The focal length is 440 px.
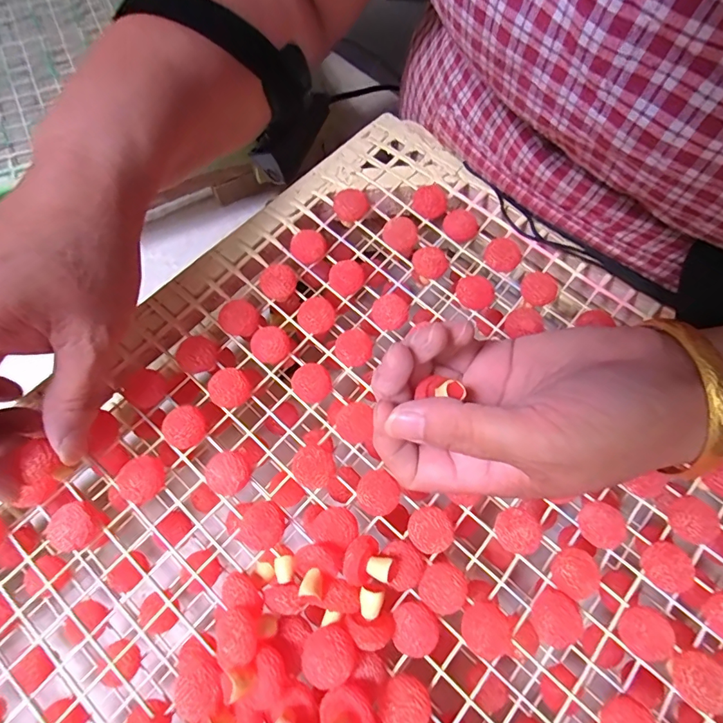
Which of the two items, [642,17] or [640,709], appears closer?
[642,17]

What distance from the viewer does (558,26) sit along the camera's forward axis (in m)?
0.16

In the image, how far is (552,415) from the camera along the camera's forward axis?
0.530ft

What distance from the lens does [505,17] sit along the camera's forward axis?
0.17 meters

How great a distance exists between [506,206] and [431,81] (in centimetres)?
9.8

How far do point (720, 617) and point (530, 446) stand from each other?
135 millimetres

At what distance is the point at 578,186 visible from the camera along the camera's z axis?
0.24m

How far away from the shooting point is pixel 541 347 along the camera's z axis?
21.2 cm

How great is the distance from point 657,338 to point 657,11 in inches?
4.50

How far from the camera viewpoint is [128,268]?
19.7 centimetres

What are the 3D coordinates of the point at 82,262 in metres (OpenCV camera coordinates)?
(-0.113, -0.040, 0.179)

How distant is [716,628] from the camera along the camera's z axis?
201 millimetres

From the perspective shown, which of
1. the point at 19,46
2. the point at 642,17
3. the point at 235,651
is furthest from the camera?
the point at 19,46

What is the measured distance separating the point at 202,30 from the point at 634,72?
0.676 feet

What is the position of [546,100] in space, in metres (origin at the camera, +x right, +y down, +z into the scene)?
(0.078, -0.109, 0.185)

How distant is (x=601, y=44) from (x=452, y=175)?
0.507 feet

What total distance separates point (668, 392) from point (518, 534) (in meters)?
0.10

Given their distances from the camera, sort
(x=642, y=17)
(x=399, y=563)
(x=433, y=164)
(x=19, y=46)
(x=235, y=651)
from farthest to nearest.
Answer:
(x=19, y=46)
(x=433, y=164)
(x=399, y=563)
(x=235, y=651)
(x=642, y=17)

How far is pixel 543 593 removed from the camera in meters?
0.21

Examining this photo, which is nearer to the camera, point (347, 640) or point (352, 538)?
point (347, 640)

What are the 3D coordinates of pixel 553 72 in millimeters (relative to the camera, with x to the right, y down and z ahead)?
(75, -113, 173)

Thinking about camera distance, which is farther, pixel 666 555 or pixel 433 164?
pixel 433 164

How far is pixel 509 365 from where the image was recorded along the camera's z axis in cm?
21.5
